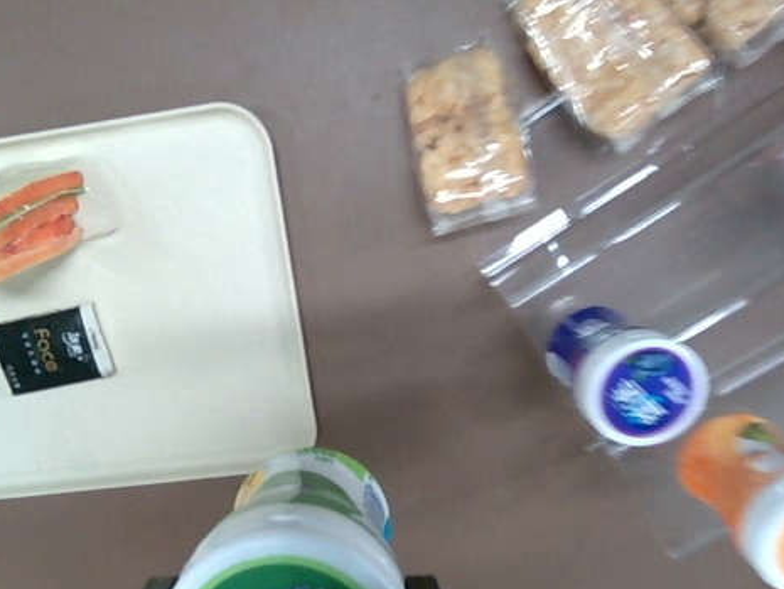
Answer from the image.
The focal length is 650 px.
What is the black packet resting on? The cream tray
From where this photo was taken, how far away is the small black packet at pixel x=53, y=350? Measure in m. 0.464 metres
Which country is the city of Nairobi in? Kenya
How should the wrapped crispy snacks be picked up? Gently, so they don't crumble
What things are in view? A cream tray, a black packet, a wrapped orange-red item, wrapped tan snacks, three plastic containers and a clear plastic holder on a brown surface.
